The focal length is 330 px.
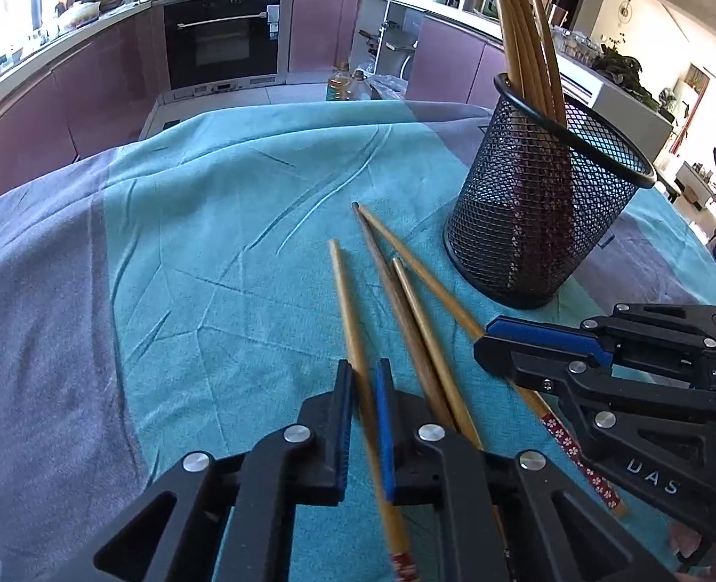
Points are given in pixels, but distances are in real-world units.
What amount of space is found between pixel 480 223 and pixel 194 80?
2.282 m

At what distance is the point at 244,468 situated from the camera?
0.206 ft

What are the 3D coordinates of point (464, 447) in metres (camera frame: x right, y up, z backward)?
(0.025, -0.038, -0.070)

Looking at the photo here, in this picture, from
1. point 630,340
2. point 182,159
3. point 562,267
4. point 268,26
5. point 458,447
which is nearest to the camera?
point 458,447

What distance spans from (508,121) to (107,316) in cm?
19.3

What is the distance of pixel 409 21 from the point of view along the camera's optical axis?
107.3 centimetres

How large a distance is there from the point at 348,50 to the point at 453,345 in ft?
7.231

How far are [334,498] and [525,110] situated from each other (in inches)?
5.23

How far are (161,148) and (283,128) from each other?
90mm

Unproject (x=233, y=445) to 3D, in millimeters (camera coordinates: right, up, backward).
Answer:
(-45, -56, -103)

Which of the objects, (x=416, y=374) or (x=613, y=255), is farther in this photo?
(x=613, y=255)

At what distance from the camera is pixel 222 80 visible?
1700 mm

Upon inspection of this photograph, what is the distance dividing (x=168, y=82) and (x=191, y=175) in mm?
2165

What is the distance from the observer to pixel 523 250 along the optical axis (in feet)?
0.437

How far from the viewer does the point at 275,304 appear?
0.139 meters

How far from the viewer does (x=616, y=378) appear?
0.266 feet

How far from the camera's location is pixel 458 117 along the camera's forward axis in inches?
10.75

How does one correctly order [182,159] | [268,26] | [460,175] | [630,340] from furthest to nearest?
[268,26]
[460,175]
[182,159]
[630,340]

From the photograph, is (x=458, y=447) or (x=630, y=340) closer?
(x=458, y=447)

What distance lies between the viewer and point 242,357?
123 mm

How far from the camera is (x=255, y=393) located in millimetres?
116

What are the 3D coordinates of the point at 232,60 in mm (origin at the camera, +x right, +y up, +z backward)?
(-809, 1477, -1611)
